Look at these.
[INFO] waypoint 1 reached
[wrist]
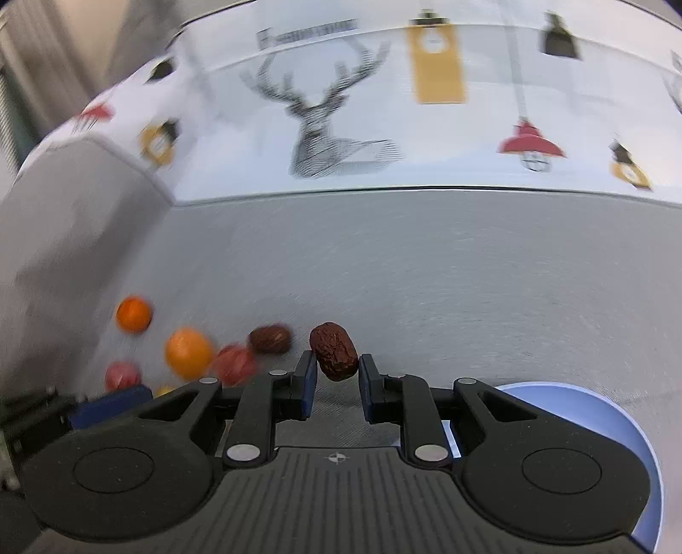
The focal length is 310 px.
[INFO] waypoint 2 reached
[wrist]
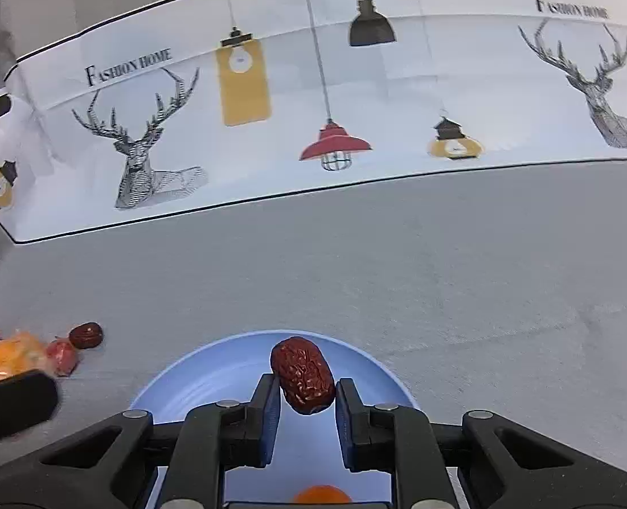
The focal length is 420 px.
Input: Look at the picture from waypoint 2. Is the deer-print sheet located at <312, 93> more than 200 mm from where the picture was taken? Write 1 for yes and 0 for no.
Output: 1
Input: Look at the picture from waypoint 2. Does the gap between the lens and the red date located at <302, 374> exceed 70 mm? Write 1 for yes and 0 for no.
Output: 1
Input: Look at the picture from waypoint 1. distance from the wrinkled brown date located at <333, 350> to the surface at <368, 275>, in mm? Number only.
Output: 115
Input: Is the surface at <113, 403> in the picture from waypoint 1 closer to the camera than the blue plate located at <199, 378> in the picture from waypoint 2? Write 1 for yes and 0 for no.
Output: 1
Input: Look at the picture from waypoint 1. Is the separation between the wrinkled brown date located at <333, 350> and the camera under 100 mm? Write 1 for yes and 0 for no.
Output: 0
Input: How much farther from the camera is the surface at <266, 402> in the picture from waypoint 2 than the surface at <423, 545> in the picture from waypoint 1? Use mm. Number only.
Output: 75
